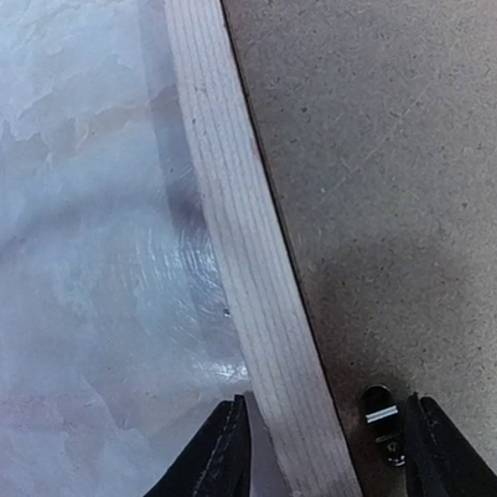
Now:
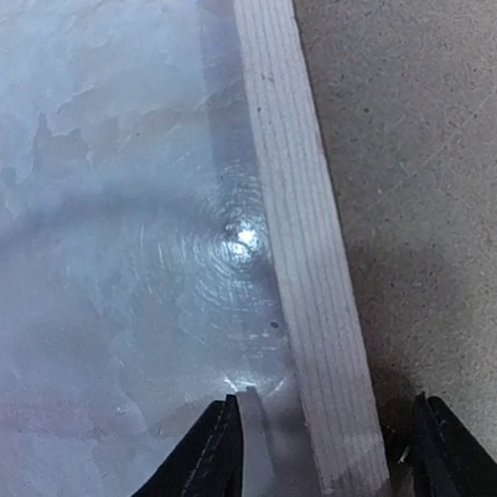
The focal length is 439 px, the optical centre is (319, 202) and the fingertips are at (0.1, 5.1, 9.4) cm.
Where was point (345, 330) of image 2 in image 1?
[294, 333]
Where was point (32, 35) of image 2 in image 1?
out of view
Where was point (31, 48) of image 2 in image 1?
out of view
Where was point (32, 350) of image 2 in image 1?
[4, 347]
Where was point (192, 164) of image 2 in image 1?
[144, 158]
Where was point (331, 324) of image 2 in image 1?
[280, 328]
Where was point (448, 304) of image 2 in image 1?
[402, 298]
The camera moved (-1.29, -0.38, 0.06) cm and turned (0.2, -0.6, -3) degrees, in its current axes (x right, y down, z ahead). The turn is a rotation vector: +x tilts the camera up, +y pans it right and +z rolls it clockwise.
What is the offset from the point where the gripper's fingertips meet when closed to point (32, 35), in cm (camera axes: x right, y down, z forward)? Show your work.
Same point in image 1: out of view, so can't triangulate
Depth by eye ≈ 12.6 cm
Right of the camera ≈ -10.3 cm
Down from the camera ≈ -6.0 cm
Offset = (right, down, depth) - fingertips = (-10.3, -6.0, 12.6) - (0.1, 5.1, 9.4) = (-10.4, -11.1, 3.2) cm
Is that point where the fingertips would close? no
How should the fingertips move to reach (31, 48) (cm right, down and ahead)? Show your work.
Same point in image 1: out of view, so can't triangulate
Depth by eye ≈ 12.4 cm
Right of the camera ≈ -10.1 cm
Down from the camera ≈ -5.4 cm
Offset = (right, down, depth) - fingertips = (-10.1, -5.4, 12.4) - (0.1, 5.1, 9.4) = (-10.2, -10.5, 3.0) cm
Is that point where the fingertips would close? no
